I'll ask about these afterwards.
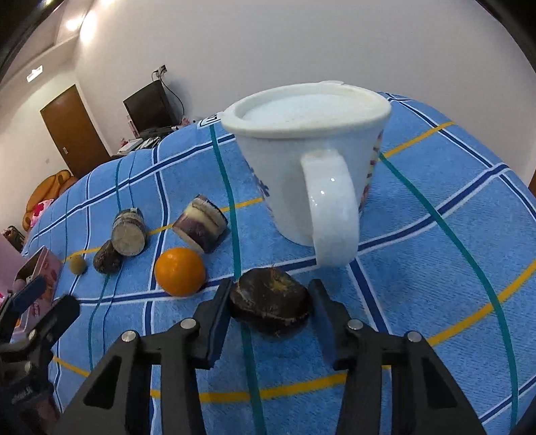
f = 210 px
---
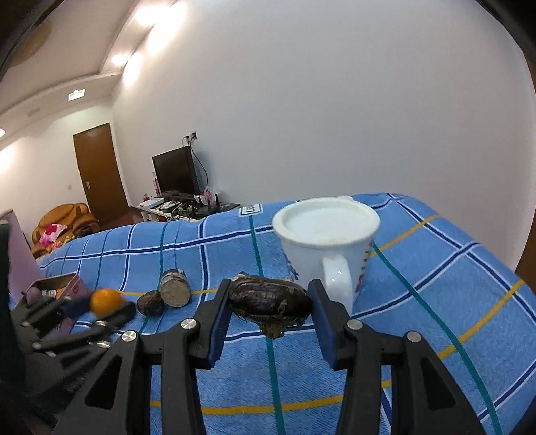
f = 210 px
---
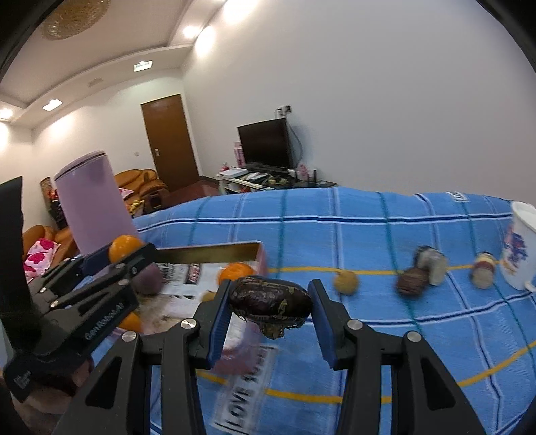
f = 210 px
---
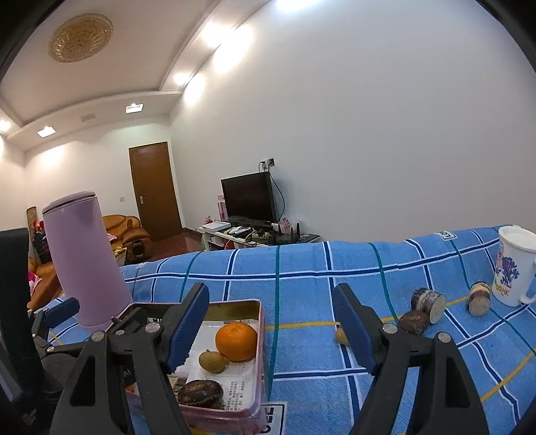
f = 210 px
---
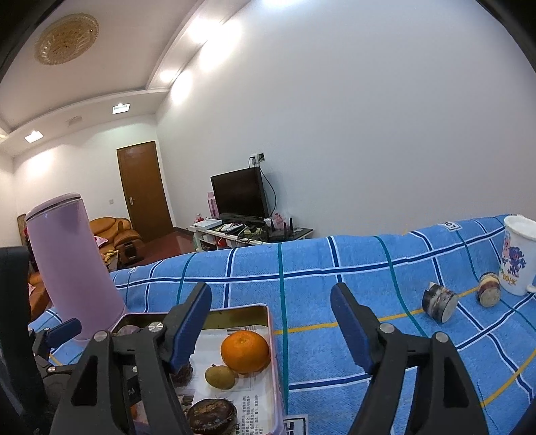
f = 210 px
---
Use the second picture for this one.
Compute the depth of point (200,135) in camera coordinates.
160.7 cm
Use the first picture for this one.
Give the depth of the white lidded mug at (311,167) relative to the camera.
8.3 cm
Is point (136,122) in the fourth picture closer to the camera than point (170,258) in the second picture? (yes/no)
no
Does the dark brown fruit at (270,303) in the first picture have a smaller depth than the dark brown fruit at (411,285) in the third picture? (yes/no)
yes
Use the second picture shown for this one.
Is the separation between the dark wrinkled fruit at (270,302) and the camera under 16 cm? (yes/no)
yes
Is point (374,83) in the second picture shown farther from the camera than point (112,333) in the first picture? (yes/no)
yes
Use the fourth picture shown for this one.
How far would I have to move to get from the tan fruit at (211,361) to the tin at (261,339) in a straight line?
6.0 cm
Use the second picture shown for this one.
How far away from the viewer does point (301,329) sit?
17.5 cm
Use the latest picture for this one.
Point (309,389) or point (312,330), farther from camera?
point (312,330)
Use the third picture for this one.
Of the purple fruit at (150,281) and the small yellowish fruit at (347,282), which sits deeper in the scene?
the purple fruit
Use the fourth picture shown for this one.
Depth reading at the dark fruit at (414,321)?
16.0 cm
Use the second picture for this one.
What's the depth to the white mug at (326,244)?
14.7 cm
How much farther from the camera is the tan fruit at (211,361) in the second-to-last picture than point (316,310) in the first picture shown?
7.5 cm
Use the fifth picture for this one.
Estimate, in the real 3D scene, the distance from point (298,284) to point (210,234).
197.5 cm
